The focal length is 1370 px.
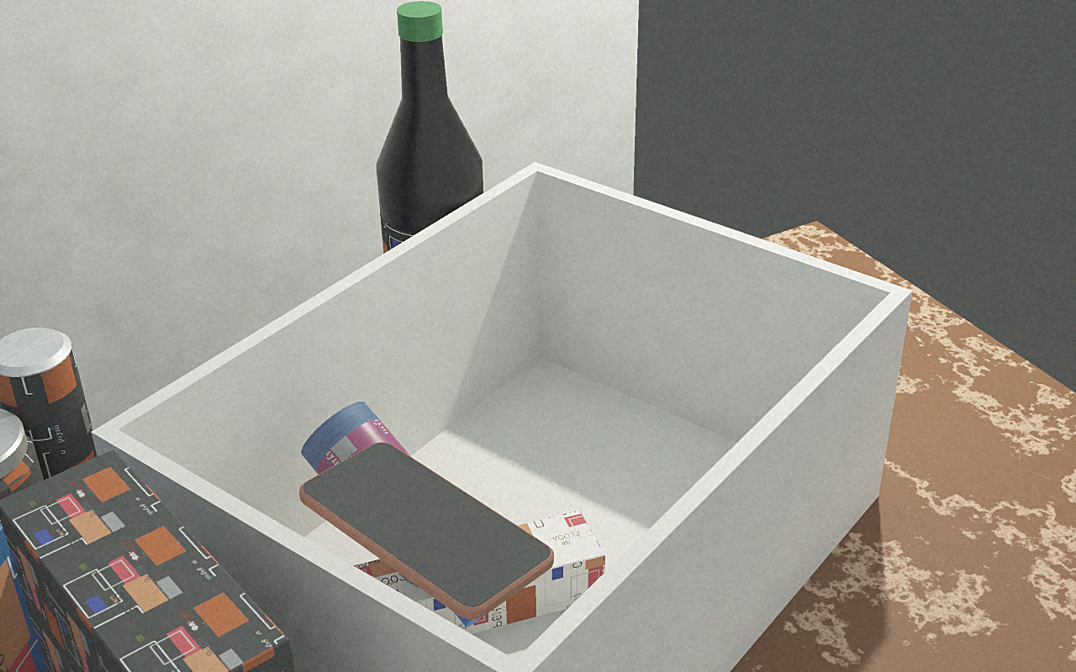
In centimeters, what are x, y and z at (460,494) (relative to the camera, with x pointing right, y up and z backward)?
(-4.4, -9.0, -77.9)

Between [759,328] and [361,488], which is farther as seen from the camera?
[759,328]

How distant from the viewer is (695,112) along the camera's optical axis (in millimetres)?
3237

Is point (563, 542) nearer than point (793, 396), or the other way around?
point (793, 396)

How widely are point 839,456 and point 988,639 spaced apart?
144 mm

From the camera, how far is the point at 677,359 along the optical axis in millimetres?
1005

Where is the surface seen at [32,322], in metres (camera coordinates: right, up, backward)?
(-0.478, 0.012, -1.298)

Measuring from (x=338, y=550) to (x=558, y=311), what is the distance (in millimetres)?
263

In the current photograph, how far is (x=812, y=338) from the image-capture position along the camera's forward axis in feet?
3.012

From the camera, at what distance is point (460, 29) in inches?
54.03

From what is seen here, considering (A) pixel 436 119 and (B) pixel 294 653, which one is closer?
(B) pixel 294 653

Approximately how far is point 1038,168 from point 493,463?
2.330m

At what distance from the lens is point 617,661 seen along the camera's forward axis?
684 mm

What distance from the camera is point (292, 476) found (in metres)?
0.896

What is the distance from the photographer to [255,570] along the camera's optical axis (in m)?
0.711

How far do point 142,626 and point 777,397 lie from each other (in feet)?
1.690

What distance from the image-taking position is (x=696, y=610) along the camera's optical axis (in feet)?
2.455

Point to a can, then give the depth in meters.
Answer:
[46, 397], 0.884 meters
